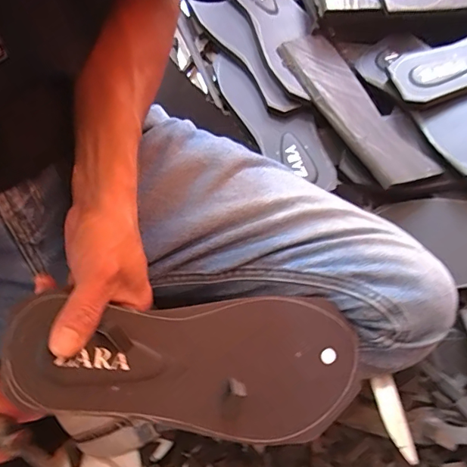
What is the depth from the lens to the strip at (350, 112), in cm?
52.4
